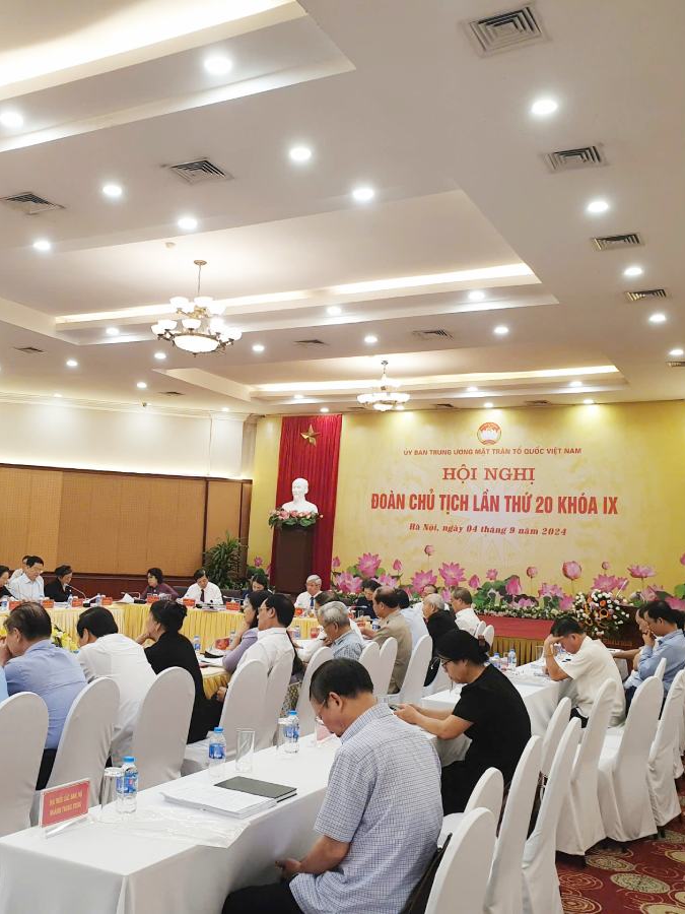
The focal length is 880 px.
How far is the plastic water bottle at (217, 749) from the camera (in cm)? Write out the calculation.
Endpoints: (216, 727), (216, 765)
Physical size ≈ 16.1 cm
Size in the image = 765 - 727 = 38 px
Distance = focal length · physical size / size in the image = 880 · 16.1 / 38 = 372.8 cm
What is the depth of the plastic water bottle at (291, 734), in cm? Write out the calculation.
Endpoints: (291, 711), (291, 752)
Physical size ≈ 16.7 cm
Size in the image = 752 - 711 = 41 px
Distance = focal length · physical size / size in the image = 880 · 16.7 / 41 = 358.4 cm
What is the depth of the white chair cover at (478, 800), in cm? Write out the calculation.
Endpoints: (501, 775), (439, 845)
Physical size ≈ 26.6 cm
Size in the image = √((501 - 439)² + (845 - 775)²) = 94 px
Distance = focal length · physical size / size in the image = 880 · 26.6 / 94 = 249.0 cm
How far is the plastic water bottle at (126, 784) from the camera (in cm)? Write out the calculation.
Endpoints: (129, 756), (125, 812)
Physical size ≈ 17.4 cm
Size in the image = √((129 - 125)² + (812 - 756)²) = 56 px
Distance = focal length · physical size / size in the image = 880 · 17.4 / 56 = 273.4 cm
